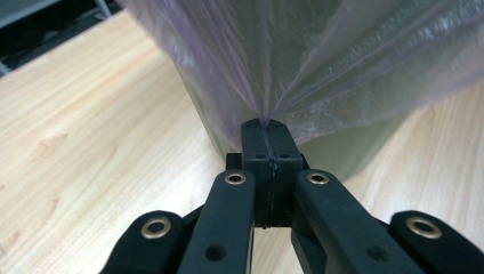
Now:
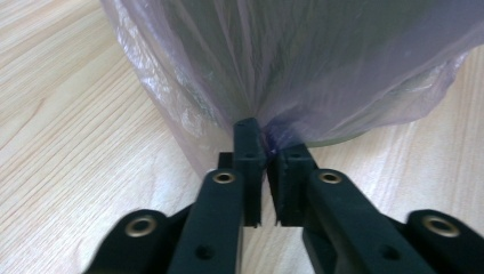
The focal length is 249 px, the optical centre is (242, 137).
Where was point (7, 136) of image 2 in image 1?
[94, 173]
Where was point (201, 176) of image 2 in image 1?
hidden
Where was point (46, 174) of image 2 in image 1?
[120, 200]
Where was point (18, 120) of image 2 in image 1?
[101, 162]
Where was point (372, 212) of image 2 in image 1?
on the gripper
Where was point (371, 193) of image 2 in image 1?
hidden
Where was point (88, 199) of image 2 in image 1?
hidden
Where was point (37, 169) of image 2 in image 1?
[114, 197]
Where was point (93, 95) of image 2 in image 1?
[149, 143]
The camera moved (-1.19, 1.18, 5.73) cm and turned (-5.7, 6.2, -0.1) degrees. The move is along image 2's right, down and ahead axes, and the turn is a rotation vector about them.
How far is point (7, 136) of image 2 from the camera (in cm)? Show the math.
In image 1: (94, 173)
Lens distortion: small
Without the rotation = (94, 173) rotated by (5.7, -6.2, 0.1) degrees = (57, 149)
Parallax in x = 57 - 7 = 50 px
Pixels from centre = 57 - 242 = -185 px
Depth = (focal length · move right - pixels from centre · move ahead) / parallax = (249 · (-1.19) - (-185) · 5.73) / 50 = (-296.31 - (-1060.05)) / 50 = 763.74 / 50 = 15.3 cm
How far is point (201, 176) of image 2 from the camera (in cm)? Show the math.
In image 1: hidden, so can't triangulate
Depth by eye ≈ 13.3 cm
